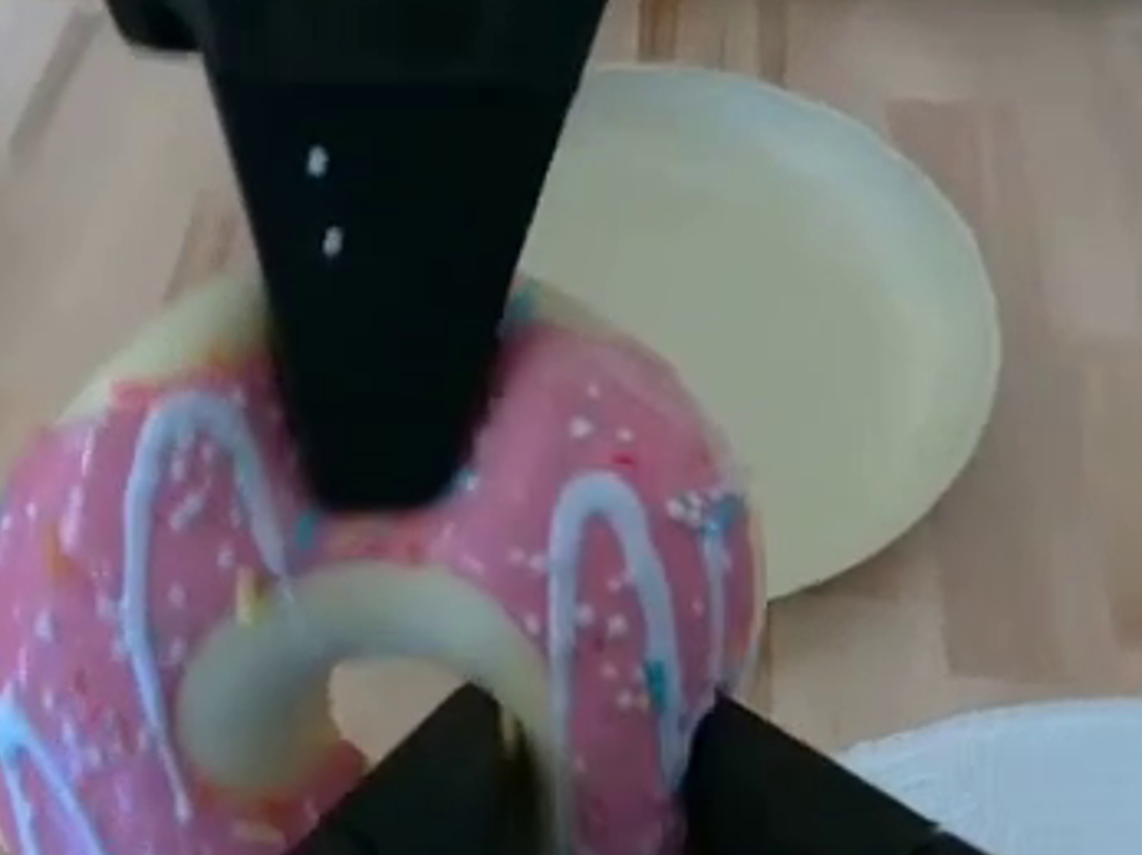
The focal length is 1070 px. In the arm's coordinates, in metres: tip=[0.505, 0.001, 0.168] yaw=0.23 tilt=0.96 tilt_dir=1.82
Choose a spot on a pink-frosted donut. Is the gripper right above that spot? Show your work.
Pink-frosted donut: at (376, 646)
Going straight down, the gripper lands at: (610, 736)
Gap right in the image ≈ -0.022 m
Gap up in the image ≈ 0.003 m
Image right, in the arm's axes = (cos(yaw), sin(yaw)) = (cos(0.23), sin(0.23)) = (0.974, 0.228)
Image up, in the arm's axes = (-sin(yaw), cos(yaw)) = (-0.228, 0.974)
Move = gap right × image right + gap up × image up = -0.022 × (0.974, 0.228) + 0.003 × (-0.228, 0.974) = (-0.022, -0.002) m
New position = tip + move = (0.505, 0.001) + (-0.022, -0.002) = (0.483, -0.001) m
Distance to move = √((-0.022)² + (-0.002)²) = 0.022 m
Lined up (within 0.02 m)? 0.022 ≥ 0.02, so no
